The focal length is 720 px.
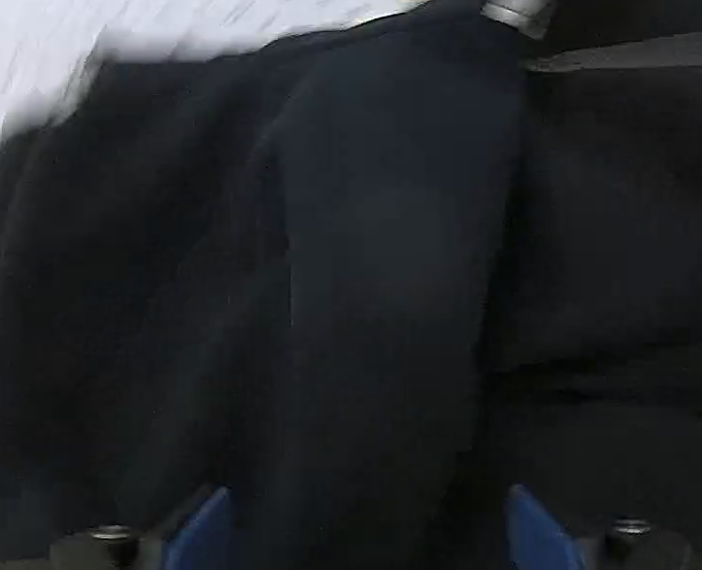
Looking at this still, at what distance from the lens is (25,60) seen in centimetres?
59.7

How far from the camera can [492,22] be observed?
0.222 m

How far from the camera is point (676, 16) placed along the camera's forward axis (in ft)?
0.716

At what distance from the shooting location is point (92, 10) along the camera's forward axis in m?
0.574

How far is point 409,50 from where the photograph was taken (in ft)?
0.718

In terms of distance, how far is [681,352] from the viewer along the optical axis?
194 mm

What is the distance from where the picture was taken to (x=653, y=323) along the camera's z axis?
19.4 cm

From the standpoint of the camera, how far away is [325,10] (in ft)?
1.413
